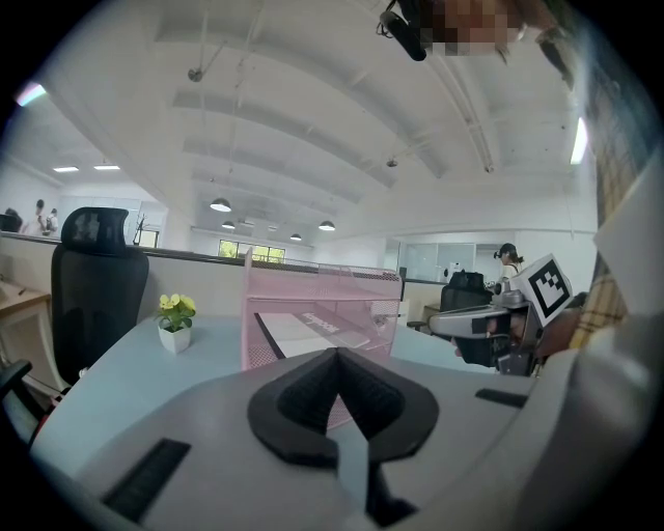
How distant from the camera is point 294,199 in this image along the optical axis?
4726 millimetres

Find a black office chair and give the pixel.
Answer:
[98,279]

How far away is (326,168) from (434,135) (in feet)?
8.221

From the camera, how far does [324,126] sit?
7.805 ft

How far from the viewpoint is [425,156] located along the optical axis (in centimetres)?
259.2

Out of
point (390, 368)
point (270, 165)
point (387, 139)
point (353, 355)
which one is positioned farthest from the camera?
point (270, 165)

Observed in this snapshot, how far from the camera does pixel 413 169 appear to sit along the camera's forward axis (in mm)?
3111

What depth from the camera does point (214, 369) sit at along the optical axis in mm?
268

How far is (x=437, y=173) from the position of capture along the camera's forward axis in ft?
9.613

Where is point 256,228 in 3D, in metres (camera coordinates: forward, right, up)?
(5.324, -2.885, 1.427)

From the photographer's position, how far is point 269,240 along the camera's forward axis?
551.8 cm

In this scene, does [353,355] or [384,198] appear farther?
[384,198]

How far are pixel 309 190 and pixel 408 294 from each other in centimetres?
415.5

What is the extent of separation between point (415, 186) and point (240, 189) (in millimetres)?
4760

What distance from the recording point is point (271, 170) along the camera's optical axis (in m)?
3.407

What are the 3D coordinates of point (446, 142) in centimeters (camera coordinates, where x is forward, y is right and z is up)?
(211.8, 211.6, 237.7)

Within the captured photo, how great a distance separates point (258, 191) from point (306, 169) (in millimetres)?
1605

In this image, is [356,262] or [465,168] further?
[356,262]
